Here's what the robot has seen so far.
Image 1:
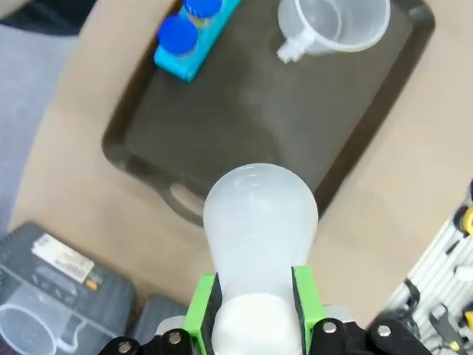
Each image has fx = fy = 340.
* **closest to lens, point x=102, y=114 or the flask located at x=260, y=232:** The flask located at x=260, y=232
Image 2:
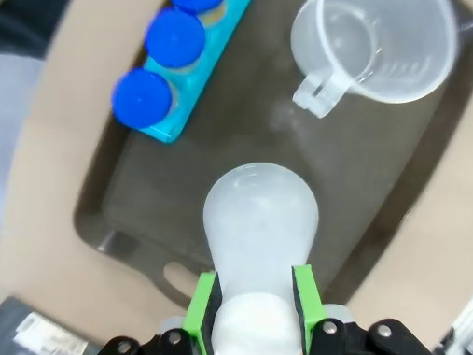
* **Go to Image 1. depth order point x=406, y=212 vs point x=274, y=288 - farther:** Point x=406, y=212
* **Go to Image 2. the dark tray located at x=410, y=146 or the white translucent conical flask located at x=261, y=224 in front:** The white translucent conical flask
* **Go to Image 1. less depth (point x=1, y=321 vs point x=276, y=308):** Point x=276, y=308
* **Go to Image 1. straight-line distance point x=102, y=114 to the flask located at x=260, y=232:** 31.1 cm
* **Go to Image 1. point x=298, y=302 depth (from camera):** 12.4 cm
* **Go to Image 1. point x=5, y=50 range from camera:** 116.7 cm
